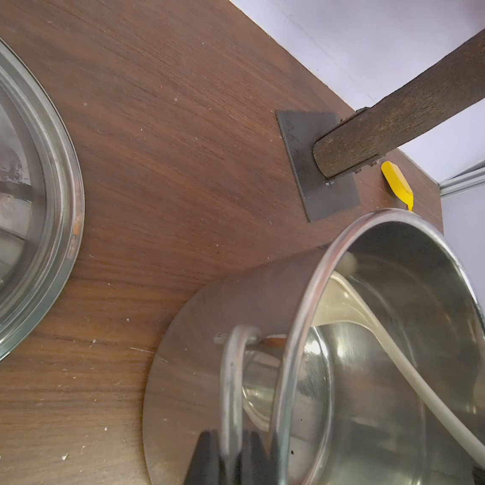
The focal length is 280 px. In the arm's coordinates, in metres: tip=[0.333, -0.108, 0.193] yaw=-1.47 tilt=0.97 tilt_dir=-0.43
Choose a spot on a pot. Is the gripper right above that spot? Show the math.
Pot: pixel (293, 390)
Where the gripper would land: (102, 395)
Error right in the picture ≈ 0.028 m
Error up in the picture ≈ 0.010 m
Picture right, in the arm's axes = (cos(yaw), sin(yaw)) = (cos(-1.47), sin(-1.47)) = (0.101, -0.995)
Picture up, in the arm's axes = (-sin(yaw), cos(yaw)) = (0.995, 0.101)
Move = error right · picture right + error up · picture up = 0.028 · (0.101, -0.995) + 0.010 · (0.995, 0.101) = (0.013, -0.027) m
Goal = tip + move = (0.333, -0.108) + (0.013, -0.027) = (0.346, -0.135) m
Length of the move = √(0.013² + (-0.027)²) = 0.030 m
Lined up (within 0.02 m)? 0.030 ≥ 0.02, so no
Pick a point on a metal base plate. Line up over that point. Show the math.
Metal base plate: pixel (330, 196)
Where the gripper would land: (102, 395)
Error right in the picture ≈ 0.288 m
Error up in the picture ≈ 0.247 m
Picture right, in the arm's axes = (cos(yaw), sin(yaw)) = (cos(-1.47), sin(-1.47)) = (0.101, -0.995)
Picture up, in the arm's axes = (-sin(yaw), cos(yaw)) = (0.995, 0.101)
Move = error right · picture right + error up · picture up = 0.288 · (0.101, -0.995) + 0.247 · (0.995, 0.101) = (0.275, -0.262) m
Goal = tip + move = (0.333, -0.108) + (0.275, -0.262) = (0.608, -0.370) m
Length of the move = √(0.275² + (-0.262)²) = 0.380 m
Already lined up (within 0.02 m)? 0.380 ≥ 0.02, so no
